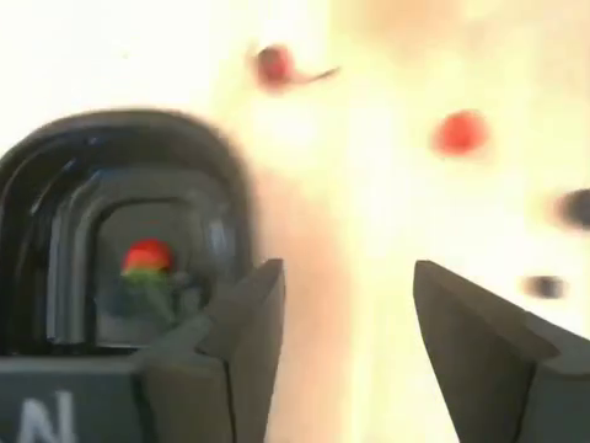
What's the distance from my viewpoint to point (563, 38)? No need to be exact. 27cm
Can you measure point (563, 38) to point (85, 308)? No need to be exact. 37cm
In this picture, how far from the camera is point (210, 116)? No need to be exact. 27cm
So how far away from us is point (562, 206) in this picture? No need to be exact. 26cm
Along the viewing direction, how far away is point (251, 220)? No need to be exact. 22cm
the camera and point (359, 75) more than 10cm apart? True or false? True
